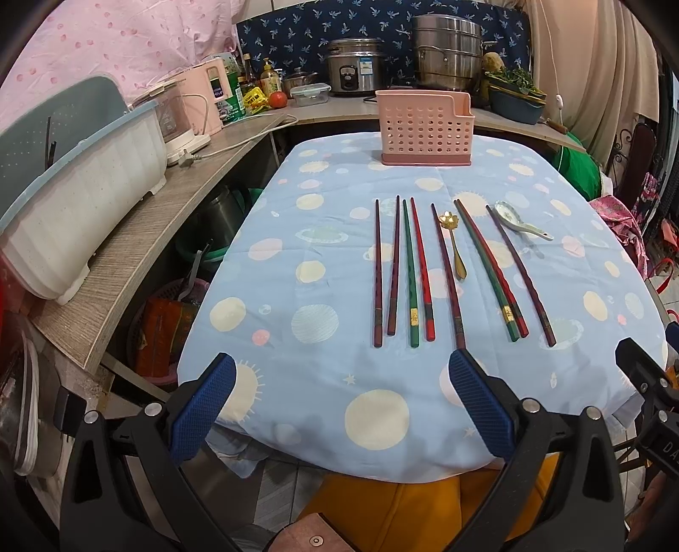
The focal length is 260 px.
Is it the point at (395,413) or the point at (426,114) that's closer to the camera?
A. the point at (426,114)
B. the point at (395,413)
B
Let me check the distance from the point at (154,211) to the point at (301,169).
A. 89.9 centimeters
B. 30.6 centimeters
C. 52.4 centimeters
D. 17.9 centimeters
B
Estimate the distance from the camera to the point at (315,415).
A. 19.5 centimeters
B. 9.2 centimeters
A
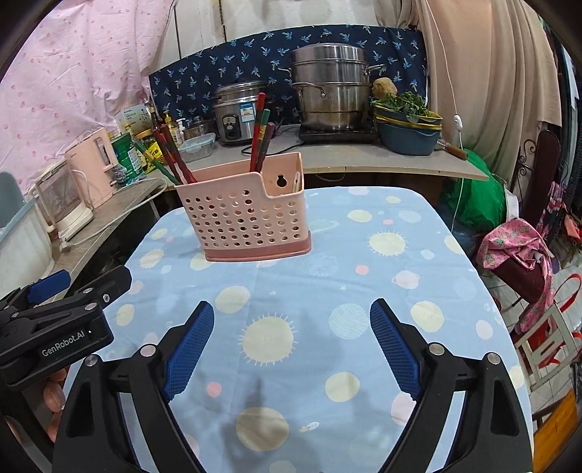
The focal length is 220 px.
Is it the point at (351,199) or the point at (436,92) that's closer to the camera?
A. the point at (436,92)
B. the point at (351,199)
B
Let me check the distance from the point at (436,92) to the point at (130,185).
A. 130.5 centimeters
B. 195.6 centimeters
A
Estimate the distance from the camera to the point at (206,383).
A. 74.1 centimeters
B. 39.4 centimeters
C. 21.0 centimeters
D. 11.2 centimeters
C
